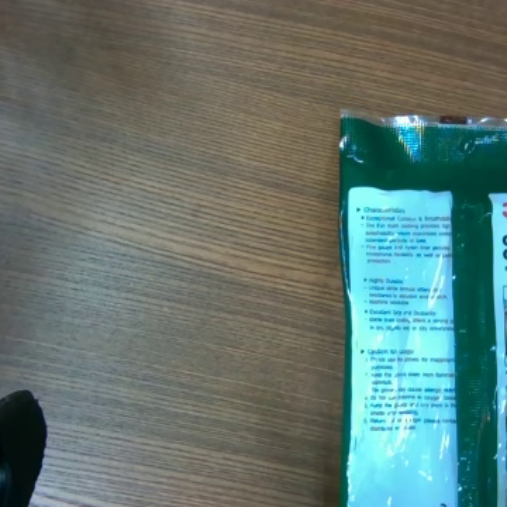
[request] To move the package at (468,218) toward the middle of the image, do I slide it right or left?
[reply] left
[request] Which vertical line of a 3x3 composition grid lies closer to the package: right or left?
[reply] right
